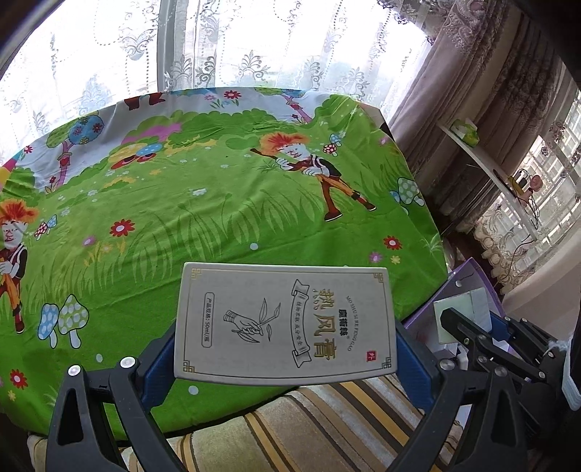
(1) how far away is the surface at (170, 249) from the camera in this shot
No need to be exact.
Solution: 246 mm
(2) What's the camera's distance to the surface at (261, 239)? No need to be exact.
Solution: 281 mm
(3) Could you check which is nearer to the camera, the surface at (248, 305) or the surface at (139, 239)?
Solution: The surface at (248, 305)
